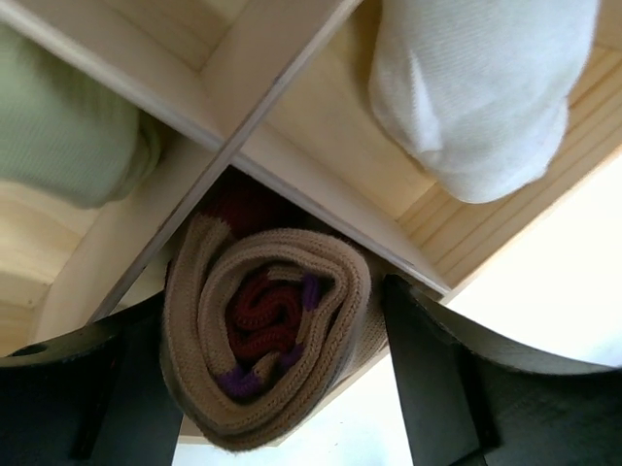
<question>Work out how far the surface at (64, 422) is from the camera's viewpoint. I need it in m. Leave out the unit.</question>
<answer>0.065</answer>
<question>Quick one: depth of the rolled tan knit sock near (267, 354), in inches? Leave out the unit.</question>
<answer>4.0</answer>
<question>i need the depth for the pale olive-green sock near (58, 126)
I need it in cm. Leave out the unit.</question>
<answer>7.7</answer>
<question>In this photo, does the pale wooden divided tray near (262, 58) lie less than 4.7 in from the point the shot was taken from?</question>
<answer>Yes.</answer>
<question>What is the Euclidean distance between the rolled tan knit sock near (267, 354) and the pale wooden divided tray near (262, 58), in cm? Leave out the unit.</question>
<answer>7.4</answer>
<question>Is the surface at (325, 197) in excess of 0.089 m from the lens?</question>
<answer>Yes.</answer>
